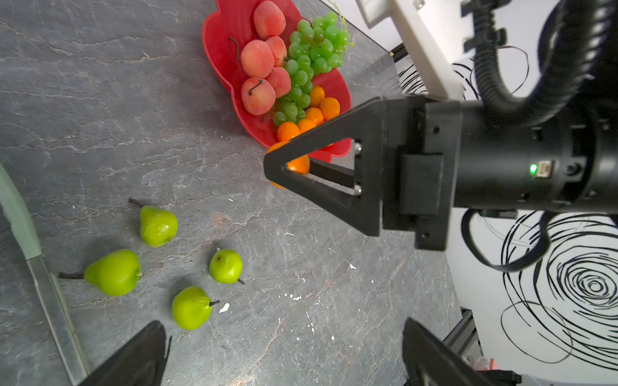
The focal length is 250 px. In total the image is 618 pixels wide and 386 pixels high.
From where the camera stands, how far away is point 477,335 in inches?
28.19

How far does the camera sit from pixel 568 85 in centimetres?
9.1

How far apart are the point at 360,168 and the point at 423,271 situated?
0.53 meters

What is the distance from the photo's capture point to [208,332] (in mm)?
234

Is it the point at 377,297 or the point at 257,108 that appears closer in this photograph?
the point at 257,108

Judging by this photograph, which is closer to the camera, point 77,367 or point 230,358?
point 77,367

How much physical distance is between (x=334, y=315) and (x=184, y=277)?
0.706 feet

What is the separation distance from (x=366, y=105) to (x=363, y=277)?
0.35m

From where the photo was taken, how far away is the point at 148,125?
0.23 m

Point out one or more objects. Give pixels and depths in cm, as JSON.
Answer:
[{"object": "grapes", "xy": [312, 49], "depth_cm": 37.5}]

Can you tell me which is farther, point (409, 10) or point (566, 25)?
point (409, 10)

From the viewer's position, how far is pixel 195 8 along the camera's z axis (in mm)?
304

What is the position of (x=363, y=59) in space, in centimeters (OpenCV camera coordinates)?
(13.1, -30.8, 63.3)

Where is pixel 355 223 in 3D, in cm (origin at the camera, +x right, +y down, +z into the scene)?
(2.5, 1.6, 14.7)

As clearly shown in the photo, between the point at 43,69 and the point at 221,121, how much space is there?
15.7cm

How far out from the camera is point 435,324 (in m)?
0.57

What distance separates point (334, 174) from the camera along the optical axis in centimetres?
19.7

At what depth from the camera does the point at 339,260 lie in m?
0.39
